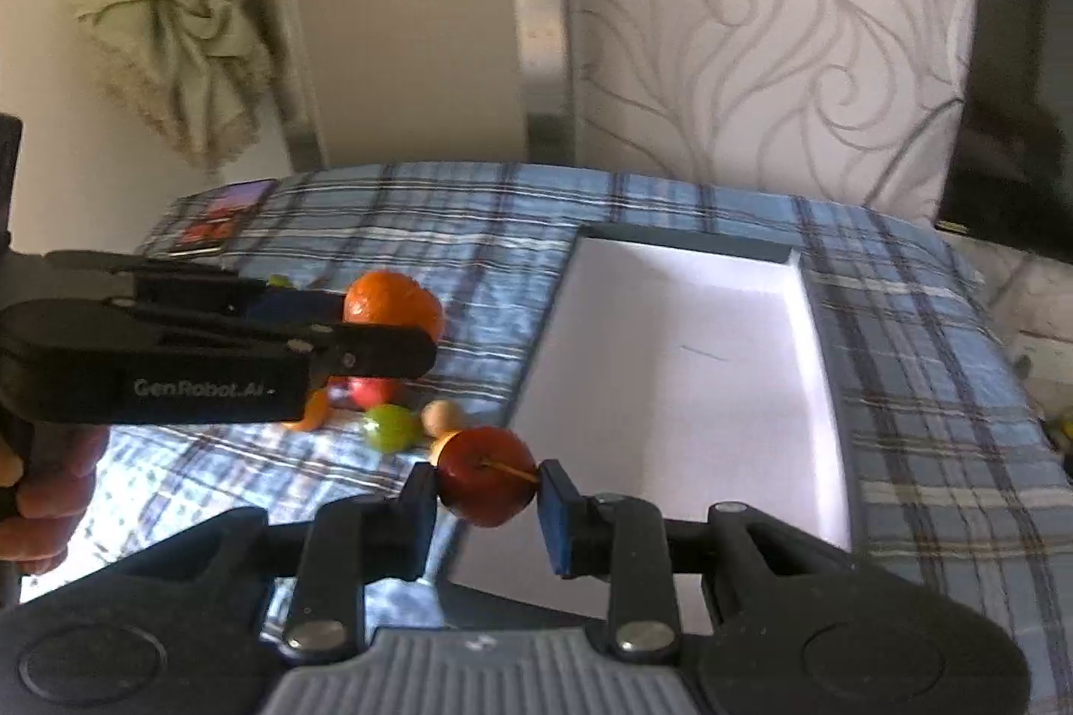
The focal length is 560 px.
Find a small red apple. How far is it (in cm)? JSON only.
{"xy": [486, 486], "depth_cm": 12.1}
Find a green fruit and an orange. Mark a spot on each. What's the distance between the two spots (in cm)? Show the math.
Green fruit: pixel (392, 427), depth ≈ 29.9 cm
Orange: pixel (393, 307), depth ≈ 19.9 cm
Offset across the image ≈ 6.2 cm
Depth offset = 29.9 − 19.9 = 10.0 cm
Straight-line distance = √(offset across the image² + depth offset²) = √(6.2² + 10.0²) = 11.8 cm
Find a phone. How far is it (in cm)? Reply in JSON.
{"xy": [222, 226], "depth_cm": 55.7}
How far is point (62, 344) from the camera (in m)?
0.10
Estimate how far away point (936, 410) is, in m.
0.28
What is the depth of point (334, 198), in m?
0.57
